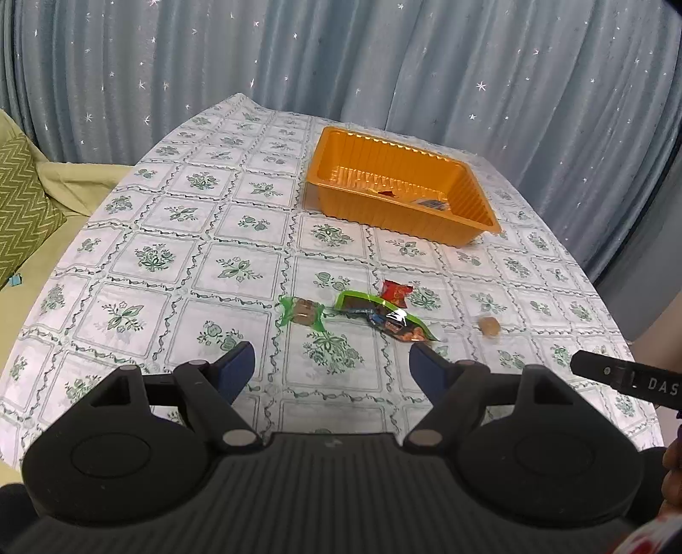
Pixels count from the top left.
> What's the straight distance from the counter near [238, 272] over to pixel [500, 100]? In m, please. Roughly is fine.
0.90
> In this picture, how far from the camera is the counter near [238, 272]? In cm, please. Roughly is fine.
33
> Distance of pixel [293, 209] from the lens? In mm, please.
435
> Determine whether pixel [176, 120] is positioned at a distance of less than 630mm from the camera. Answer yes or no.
no
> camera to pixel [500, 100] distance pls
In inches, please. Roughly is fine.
30
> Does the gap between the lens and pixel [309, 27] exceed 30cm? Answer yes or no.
yes
